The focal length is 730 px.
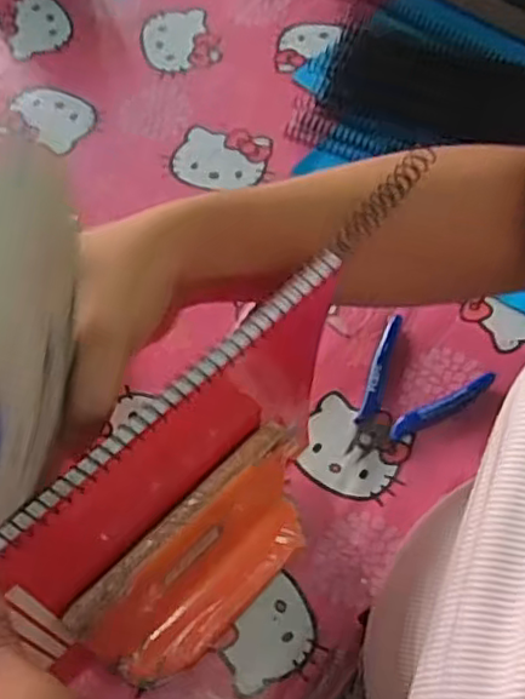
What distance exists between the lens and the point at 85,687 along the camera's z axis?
41.5cm

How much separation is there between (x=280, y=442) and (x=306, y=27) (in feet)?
1.641

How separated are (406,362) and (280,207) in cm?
24.0

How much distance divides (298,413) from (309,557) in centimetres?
11.0

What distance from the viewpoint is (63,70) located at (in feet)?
2.389

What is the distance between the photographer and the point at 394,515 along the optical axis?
1.606 feet

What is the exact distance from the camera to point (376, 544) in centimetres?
47.7

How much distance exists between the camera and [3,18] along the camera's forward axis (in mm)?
764

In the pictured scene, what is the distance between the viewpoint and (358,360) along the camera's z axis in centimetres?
56.0

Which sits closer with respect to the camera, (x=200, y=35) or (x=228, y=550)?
(x=228, y=550)

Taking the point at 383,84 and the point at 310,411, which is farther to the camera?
the point at 383,84

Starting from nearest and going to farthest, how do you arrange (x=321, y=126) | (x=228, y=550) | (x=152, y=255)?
1. (x=152, y=255)
2. (x=228, y=550)
3. (x=321, y=126)

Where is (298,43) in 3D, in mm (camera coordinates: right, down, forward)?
(33, -274, 754)

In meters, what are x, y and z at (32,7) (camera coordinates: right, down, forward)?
(-0.221, -0.314, 0.777)

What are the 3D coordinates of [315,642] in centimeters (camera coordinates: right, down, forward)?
(3.4, 18.9, 44.0)

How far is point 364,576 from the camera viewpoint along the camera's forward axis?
0.465 m

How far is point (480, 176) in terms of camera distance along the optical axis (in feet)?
1.215

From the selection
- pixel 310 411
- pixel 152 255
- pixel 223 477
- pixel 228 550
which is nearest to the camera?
pixel 152 255

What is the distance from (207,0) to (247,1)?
0.039 meters

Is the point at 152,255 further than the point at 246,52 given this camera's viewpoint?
No

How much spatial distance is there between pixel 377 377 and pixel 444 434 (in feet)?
0.208

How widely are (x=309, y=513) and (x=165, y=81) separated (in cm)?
44.0

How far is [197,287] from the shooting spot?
1.149ft
